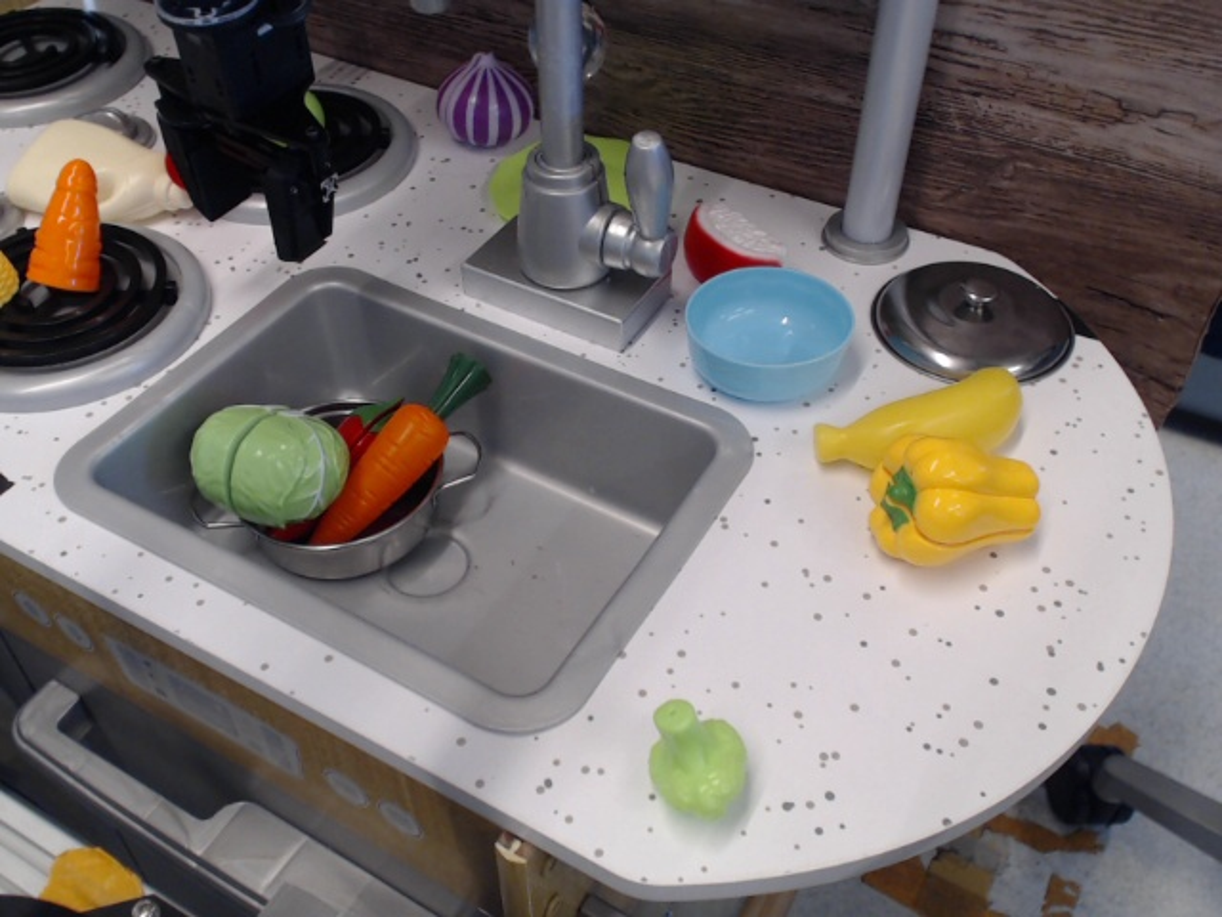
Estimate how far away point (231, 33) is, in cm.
45.4
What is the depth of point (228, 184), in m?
0.55
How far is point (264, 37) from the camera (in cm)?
46.8
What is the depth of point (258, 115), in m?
0.48
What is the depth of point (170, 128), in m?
0.51
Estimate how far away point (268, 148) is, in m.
0.50
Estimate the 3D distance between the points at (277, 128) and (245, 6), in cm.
4.8
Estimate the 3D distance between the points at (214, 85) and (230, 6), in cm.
3.5
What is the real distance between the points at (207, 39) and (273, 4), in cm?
3.1
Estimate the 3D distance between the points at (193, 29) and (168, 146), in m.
0.09
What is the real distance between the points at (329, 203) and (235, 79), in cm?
6.6
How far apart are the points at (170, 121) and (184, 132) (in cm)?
0.7
